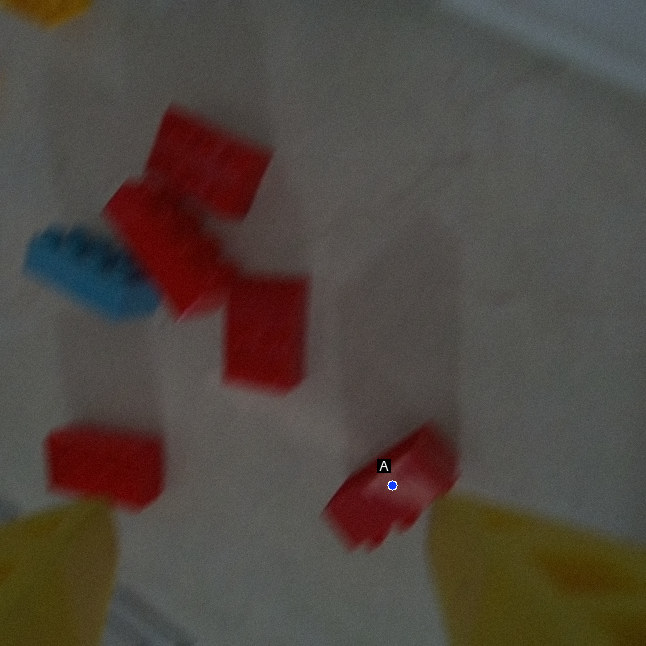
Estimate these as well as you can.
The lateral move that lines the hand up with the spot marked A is 0.05 m right.
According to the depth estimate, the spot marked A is 0.20 m from the camera.
